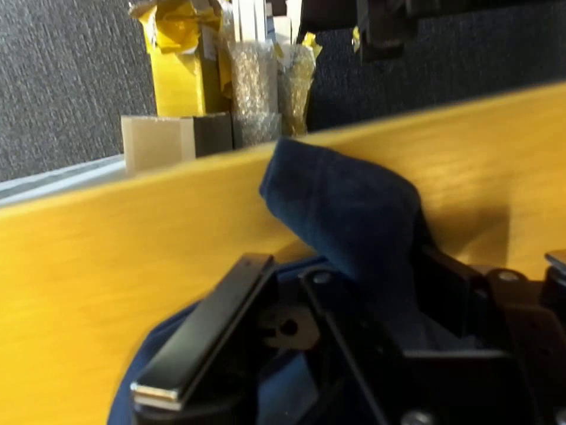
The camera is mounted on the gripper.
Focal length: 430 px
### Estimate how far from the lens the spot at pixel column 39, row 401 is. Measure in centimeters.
Approximately 19.7 centimeters.

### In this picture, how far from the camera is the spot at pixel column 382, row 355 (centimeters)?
Approximately 8.4 centimeters.

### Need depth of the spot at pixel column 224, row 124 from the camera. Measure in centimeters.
Approximately 55.8 centimeters.

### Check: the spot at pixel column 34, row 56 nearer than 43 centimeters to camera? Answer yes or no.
No.

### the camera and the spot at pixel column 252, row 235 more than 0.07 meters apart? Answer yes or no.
Yes.

